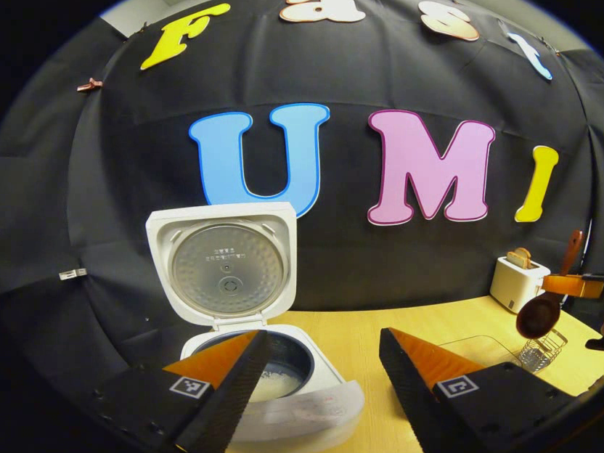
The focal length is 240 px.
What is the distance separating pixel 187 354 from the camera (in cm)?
29.9

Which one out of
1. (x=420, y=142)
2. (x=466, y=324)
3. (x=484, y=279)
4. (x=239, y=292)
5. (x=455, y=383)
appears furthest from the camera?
(x=484, y=279)

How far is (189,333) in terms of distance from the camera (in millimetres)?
703

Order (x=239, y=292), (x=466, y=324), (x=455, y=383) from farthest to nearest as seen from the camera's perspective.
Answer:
1. (x=466, y=324)
2. (x=239, y=292)
3. (x=455, y=383)

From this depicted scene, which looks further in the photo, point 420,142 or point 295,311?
point 295,311

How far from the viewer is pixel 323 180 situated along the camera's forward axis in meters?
0.51

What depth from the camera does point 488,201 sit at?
471 mm

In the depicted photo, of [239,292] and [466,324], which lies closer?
[239,292]

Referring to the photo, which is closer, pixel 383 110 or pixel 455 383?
pixel 455 383

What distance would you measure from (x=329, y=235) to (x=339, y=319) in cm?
31.1

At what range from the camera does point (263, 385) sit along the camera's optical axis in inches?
13.85

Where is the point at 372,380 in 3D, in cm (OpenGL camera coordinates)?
(14.1, -37.6, -38.0)

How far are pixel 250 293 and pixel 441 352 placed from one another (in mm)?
362

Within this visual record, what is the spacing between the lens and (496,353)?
13.54 inches

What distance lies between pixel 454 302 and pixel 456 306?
26 millimetres

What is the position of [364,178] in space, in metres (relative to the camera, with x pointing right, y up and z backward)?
(0.138, 0.124, -0.497)

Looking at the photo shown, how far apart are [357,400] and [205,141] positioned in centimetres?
62.0

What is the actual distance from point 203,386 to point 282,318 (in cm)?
64.9

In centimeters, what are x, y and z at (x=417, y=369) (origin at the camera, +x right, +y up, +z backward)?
(5.2, -7.6, -7.9)

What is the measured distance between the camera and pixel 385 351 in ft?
0.41

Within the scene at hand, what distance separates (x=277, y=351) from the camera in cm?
39.8

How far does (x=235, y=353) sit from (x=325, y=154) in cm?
46.8

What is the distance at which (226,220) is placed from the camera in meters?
0.34
